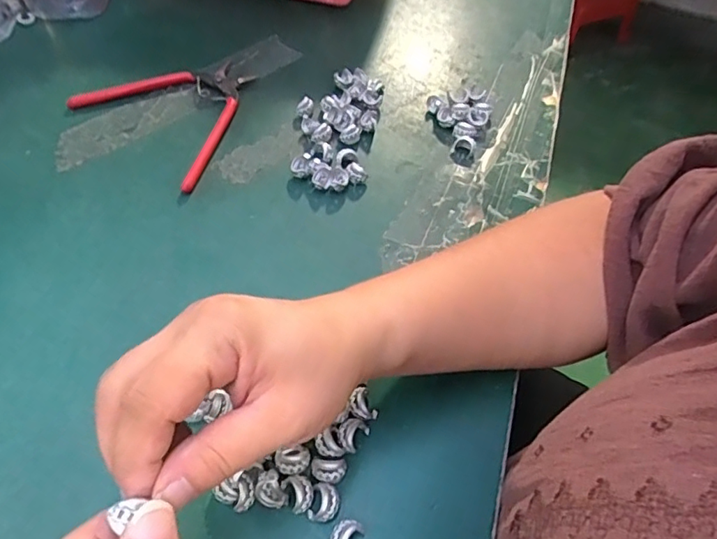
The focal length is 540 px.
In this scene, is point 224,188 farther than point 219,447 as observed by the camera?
Yes

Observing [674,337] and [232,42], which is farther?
[232,42]

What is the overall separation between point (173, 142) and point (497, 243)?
267 millimetres

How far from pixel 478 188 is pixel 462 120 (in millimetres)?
71

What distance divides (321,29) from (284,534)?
44.3 cm

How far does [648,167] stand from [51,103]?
0.438 metres

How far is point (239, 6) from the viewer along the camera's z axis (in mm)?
529

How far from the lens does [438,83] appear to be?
1.583ft

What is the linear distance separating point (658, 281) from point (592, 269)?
1.38 inches

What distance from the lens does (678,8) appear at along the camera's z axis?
1.873 m

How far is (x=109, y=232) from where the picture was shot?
367mm

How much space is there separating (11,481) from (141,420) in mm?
149

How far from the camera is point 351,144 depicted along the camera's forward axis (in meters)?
0.427

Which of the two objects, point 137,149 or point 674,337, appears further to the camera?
point 137,149

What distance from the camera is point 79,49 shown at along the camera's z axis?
1.598ft

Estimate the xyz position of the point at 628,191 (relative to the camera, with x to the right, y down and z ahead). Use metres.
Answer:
(0.146, -0.042, 0.293)

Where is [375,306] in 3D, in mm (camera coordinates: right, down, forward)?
(8, 17, 245)

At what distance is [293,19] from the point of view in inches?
20.58

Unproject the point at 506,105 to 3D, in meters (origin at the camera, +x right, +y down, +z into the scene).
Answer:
(0.129, -0.143, 0.472)

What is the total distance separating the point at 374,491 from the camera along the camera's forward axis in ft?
0.917

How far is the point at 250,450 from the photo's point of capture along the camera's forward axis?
0.200m

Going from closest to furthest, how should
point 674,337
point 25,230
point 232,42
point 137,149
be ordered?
point 674,337 → point 25,230 → point 137,149 → point 232,42

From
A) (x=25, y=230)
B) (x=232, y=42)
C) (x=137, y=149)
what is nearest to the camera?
(x=25, y=230)
